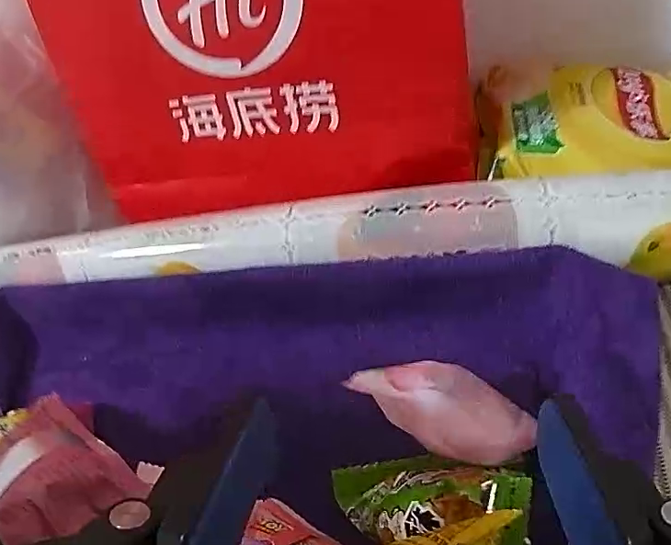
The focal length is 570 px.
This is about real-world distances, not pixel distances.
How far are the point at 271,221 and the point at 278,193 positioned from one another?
0.04m

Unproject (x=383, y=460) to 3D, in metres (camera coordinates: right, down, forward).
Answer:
(0.018, 0.076, 0.220)

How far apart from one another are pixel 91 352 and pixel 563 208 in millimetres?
263

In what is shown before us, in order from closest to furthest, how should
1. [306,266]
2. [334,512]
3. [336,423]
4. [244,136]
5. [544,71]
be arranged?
[334,512]
[336,423]
[306,266]
[244,136]
[544,71]

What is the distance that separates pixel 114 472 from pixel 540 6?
350 millimetres

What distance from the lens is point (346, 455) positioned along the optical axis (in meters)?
0.23

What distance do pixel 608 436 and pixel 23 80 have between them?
39.1 cm

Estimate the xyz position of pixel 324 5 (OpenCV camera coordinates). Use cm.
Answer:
(-0.7, -12.0, 23.6)

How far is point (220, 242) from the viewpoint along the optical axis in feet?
0.92

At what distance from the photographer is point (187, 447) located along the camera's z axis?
24.6cm

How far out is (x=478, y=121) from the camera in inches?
12.66

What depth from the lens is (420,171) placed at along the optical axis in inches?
11.42

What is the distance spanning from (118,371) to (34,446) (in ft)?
0.42

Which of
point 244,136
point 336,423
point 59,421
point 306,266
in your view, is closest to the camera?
point 59,421

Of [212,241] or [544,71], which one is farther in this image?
[544,71]

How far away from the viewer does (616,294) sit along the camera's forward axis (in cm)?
22.2

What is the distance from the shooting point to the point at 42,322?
309mm

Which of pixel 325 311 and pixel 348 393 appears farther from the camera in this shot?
pixel 325 311

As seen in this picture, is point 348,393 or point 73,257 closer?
point 348,393

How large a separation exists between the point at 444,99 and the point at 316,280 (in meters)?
0.11

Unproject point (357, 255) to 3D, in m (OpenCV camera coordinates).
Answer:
(0.010, -0.008, 0.265)

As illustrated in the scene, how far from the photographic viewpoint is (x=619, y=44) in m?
0.33

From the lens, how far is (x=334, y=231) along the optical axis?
0.880 feet
